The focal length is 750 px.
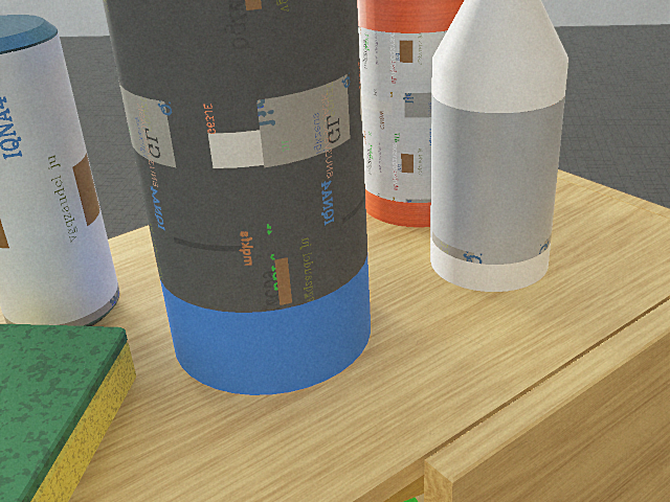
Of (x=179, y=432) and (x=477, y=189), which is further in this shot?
(x=477, y=189)

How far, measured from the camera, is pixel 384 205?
0.415 metres

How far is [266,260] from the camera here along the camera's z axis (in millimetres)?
270

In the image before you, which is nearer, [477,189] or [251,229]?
[251,229]

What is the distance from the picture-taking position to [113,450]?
0.278 metres

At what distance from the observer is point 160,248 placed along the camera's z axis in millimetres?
286

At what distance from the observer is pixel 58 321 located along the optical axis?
0.334 meters

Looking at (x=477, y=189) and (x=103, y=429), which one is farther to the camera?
(x=477, y=189)

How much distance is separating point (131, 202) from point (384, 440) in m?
1.655

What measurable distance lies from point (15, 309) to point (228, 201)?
13.6cm

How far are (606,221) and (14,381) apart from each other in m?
0.302

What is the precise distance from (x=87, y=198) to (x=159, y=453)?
0.386 ft

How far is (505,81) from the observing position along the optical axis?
0.997ft

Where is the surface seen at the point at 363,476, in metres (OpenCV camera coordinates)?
(0.010, 0.078, 0.260)

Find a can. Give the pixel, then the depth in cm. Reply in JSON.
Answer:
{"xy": [47, 189], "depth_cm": 30.7}

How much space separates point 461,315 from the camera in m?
0.340

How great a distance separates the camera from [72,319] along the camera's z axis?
1.105 feet

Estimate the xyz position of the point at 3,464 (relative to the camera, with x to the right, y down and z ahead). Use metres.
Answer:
(-0.105, 0.068, 0.239)
